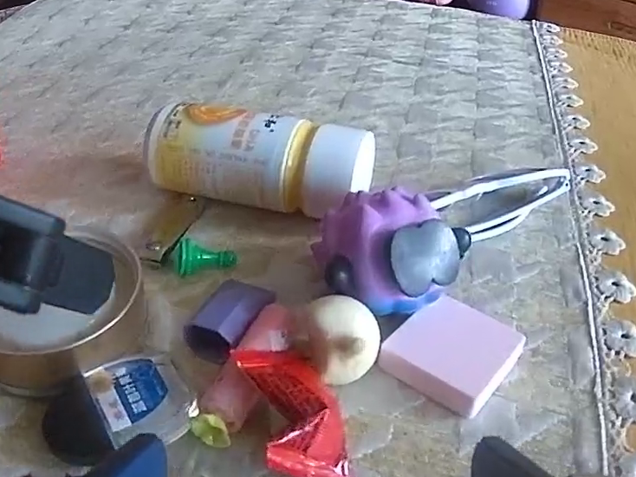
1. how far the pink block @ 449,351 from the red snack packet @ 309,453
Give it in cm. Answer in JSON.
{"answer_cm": 6.8}
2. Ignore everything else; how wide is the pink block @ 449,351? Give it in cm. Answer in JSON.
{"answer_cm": 4.2}
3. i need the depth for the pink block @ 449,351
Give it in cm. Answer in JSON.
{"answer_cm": 23.0}
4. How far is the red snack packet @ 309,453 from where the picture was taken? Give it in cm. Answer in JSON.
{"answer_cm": 19.3}
